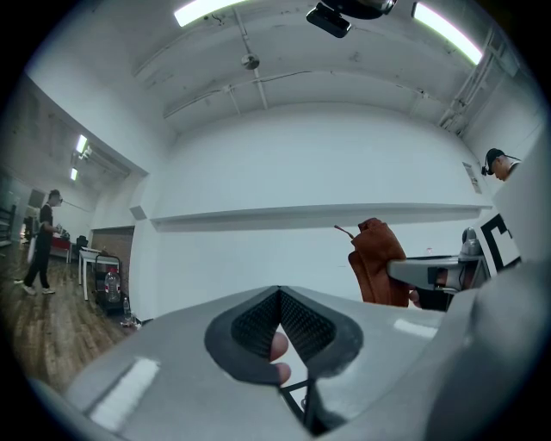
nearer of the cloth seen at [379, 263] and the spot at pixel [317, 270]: cloth seen at [379, 263]
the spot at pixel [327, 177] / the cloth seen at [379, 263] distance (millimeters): 979
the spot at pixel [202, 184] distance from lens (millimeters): 1230
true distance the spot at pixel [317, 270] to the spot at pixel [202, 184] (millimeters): 1368
